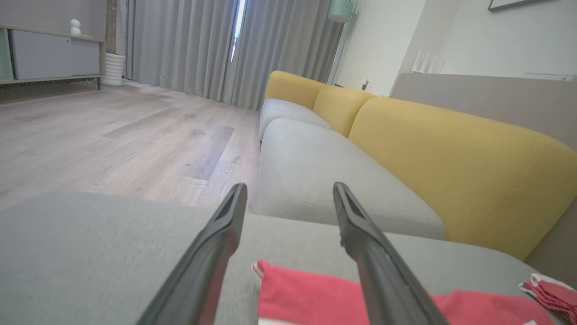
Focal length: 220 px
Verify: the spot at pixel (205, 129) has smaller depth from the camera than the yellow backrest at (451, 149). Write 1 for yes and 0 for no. 0
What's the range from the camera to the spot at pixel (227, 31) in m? 3.07 m.
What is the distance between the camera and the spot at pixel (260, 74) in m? 3.35 m.
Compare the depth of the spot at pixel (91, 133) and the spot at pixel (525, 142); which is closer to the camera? The spot at pixel (525, 142).
